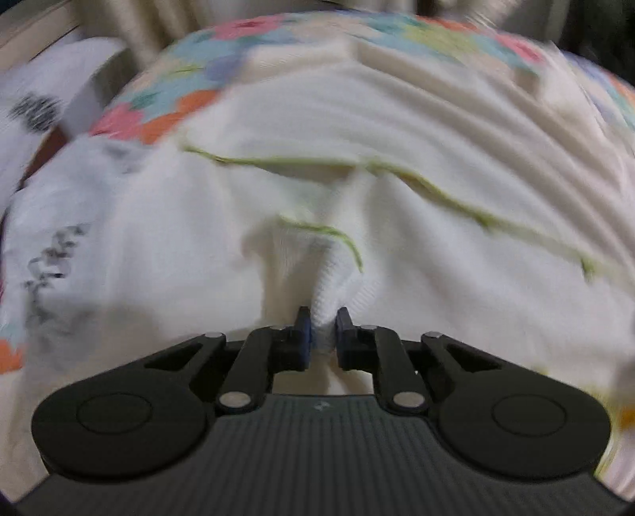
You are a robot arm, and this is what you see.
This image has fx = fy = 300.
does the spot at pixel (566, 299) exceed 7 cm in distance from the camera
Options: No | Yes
Yes
